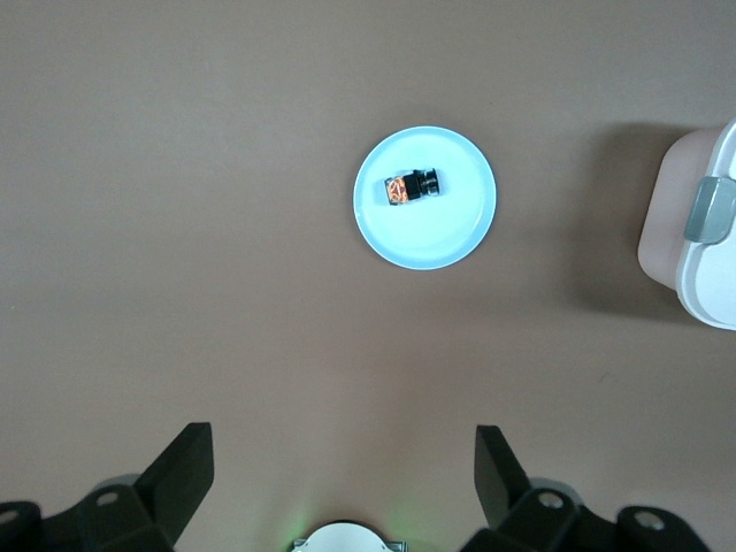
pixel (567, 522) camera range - 97 mm
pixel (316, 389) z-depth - 675 mm
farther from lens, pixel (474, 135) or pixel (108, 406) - Pixel (108, 406)
